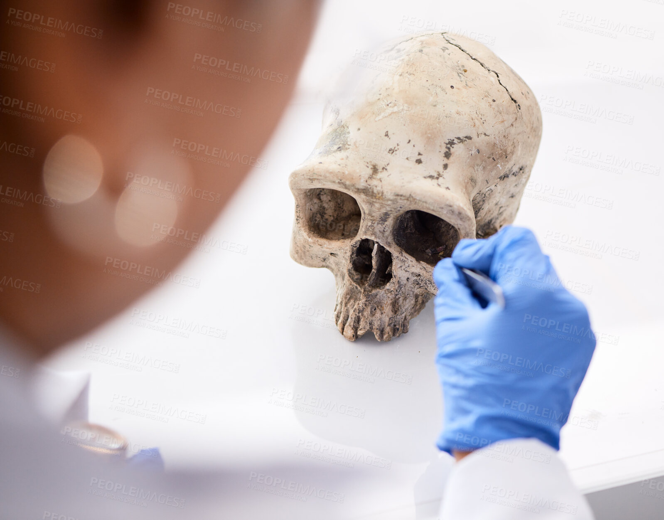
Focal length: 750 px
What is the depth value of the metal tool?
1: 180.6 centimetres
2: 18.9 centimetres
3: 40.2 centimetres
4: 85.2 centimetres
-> 3: 40.2 centimetres
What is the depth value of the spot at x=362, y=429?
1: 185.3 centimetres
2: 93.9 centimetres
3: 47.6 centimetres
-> 3: 47.6 centimetres
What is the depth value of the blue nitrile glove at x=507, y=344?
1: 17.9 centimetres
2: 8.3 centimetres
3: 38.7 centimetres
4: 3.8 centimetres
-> 3: 38.7 centimetres
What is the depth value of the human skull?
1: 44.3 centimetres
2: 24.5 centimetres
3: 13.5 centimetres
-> 1: 44.3 centimetres
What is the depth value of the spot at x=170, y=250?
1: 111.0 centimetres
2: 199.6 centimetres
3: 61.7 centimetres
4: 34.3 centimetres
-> 3: 61.7 centimetres
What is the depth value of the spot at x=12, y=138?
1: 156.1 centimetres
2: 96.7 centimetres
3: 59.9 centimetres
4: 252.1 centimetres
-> 3: 59.9 centimetres
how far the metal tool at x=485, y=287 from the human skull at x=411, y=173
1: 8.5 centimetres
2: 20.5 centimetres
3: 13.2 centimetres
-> 1: 8.5 centimetres
